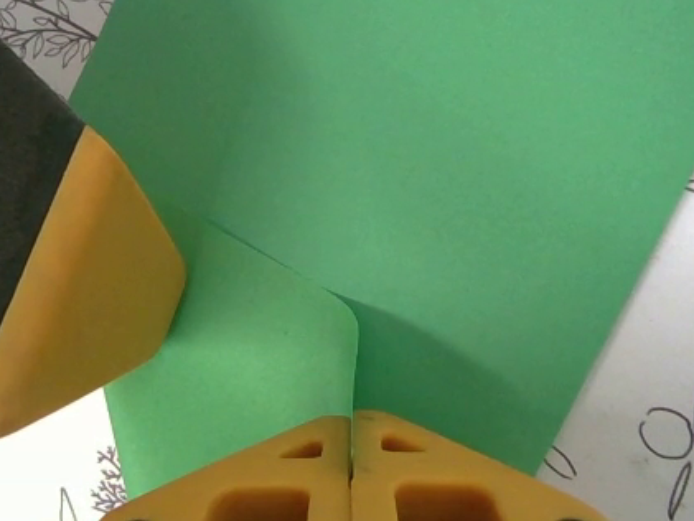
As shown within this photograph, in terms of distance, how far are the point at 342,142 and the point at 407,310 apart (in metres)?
0.03

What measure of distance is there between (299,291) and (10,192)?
0.04 metres

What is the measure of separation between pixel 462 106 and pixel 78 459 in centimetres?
8.6

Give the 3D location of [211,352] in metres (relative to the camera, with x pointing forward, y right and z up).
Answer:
(0.104, -0.021, -0.014)

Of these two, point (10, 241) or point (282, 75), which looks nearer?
point (10, 241)

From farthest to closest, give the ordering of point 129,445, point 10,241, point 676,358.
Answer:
point 129,445 → point 676,358 → point 10,241

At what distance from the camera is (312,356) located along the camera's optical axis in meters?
0.10

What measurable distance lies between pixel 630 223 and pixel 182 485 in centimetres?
6.6

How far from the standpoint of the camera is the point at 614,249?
3.51 inches

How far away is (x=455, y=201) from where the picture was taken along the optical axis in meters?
0.10

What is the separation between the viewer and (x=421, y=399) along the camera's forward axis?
0.10m

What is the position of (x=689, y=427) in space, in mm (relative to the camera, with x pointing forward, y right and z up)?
(87, 45, -22)

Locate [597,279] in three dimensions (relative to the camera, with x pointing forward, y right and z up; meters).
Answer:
(0.090, 0.035, -0.003)

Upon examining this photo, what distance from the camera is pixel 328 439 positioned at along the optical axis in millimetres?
84

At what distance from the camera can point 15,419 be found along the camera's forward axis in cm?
7.0

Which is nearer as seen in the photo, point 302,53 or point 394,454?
point 394,454

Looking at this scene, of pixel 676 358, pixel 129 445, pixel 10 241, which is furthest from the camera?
pixel 129 445

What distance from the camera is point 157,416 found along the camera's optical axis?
0.11m

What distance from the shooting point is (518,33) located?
0.09 meters

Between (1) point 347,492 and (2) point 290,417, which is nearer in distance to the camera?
(1) point 347,492

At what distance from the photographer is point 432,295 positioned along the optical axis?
96 mm

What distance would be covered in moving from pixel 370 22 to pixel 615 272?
5.2 cm
